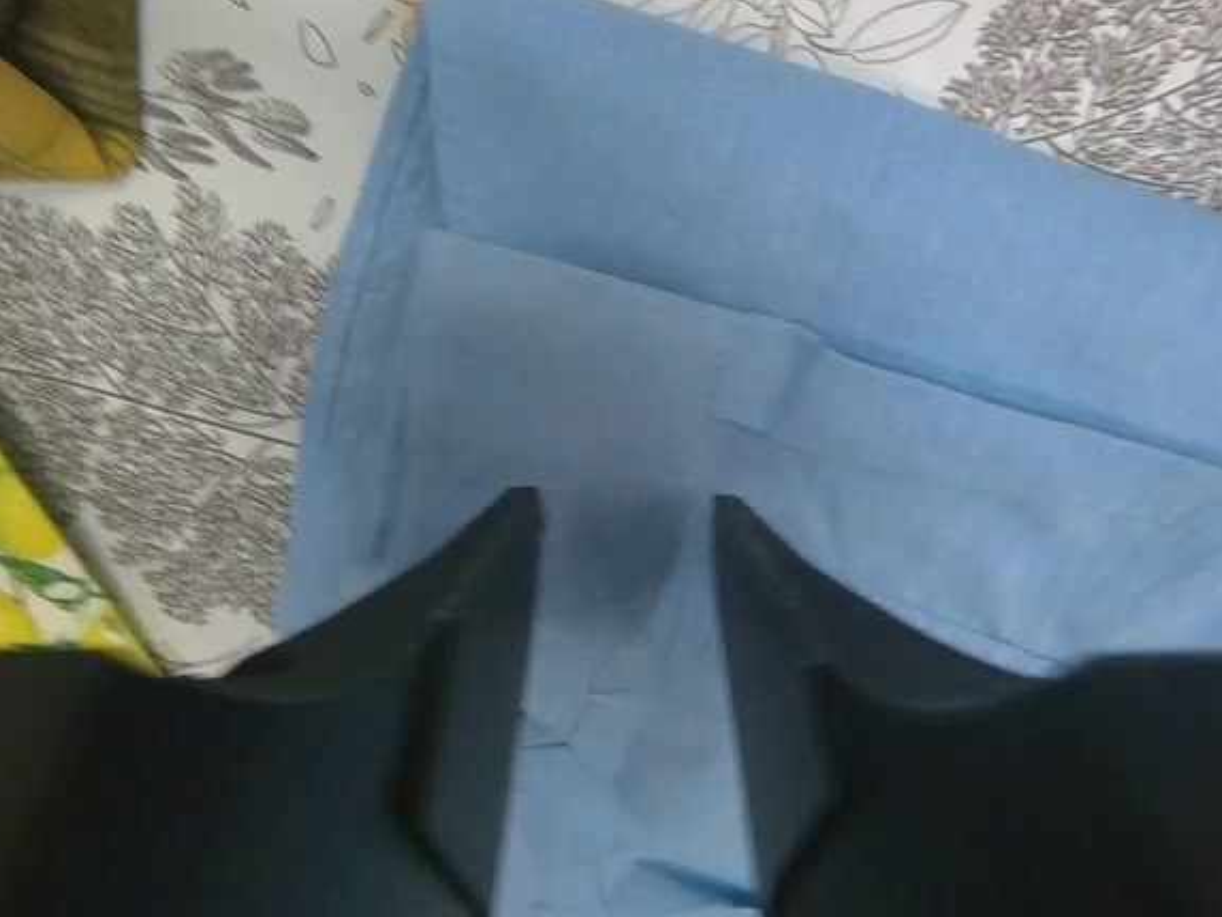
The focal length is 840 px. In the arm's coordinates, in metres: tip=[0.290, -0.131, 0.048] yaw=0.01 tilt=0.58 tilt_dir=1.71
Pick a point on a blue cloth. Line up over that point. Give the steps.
Blue cloth: at (659, 266)
Where the gripper would land: (630, 481)
Offset right in the image ≈ 0.005 m
Offset up in the image ≈ 0.042 m
Image right, in the arm's axes = (cos(yaw), sin(yaw)) = (cos(0.01), sin(0.01)) = (1.000, 0.010)
Image up, in the arm's axes = (-sin(yaw), cos(yaw)) = (-0.010, 1.000)
Move = offset right × image right + offset up × image up = 0.005 × (1.000, 0.010) + 0.042 × (-0.010, 1.000) = (0.005, 0.042) m
New position = tip + move = (0.290, -0.131) + (0.005, 0.042) = (0.295, -0.089) m
Distance to move = √(0.005² + 0.042²) = 0.042 m
Already lined up (within 0.02 m)? 0.042 ≥ 0.02, so no
